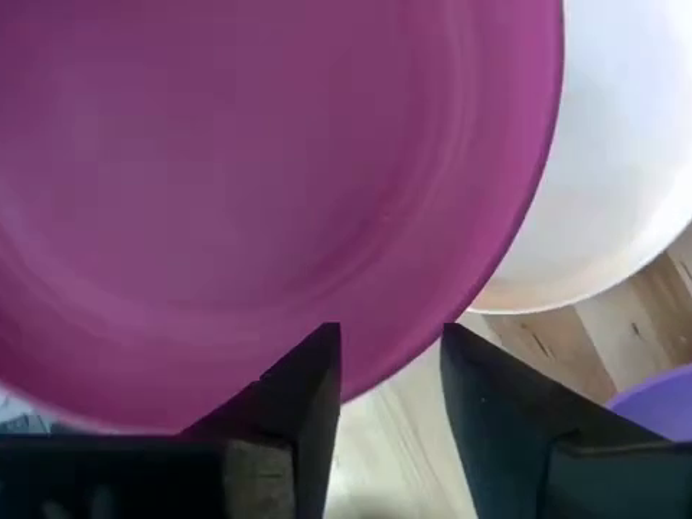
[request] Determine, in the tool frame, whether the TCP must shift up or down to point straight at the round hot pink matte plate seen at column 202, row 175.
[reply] up
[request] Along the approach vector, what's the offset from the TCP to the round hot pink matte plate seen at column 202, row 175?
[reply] 4.6 centimetres
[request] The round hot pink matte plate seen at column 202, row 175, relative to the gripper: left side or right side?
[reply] left
